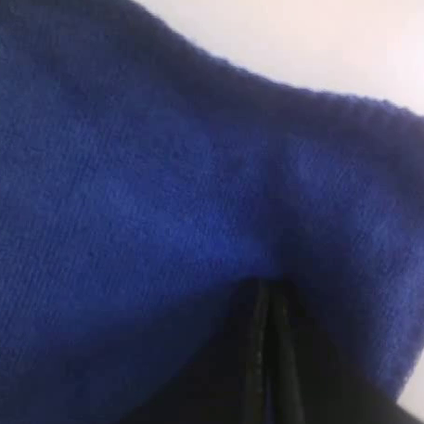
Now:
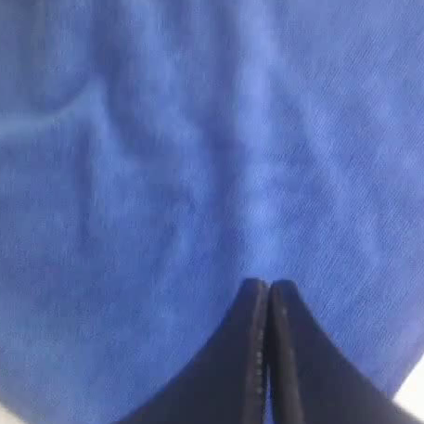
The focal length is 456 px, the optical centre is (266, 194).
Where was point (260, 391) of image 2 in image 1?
on the gripper
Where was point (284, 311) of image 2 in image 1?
on the gripper
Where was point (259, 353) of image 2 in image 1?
on the gripper
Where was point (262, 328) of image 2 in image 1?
on the gripper
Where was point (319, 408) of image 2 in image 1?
on the gripper
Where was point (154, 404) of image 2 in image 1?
on the gripper
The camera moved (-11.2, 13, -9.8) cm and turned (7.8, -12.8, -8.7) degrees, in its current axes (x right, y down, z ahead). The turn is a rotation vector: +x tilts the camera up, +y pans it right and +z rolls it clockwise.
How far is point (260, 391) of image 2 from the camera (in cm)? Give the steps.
In image 1: it moves with the camera, so can't triangulate
Estimated depth ≈ 7.0 cm
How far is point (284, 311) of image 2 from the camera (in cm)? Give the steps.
In image 1: it moves with the camera, so can't triangulate
Estimated depth ≈ 9.7 cm
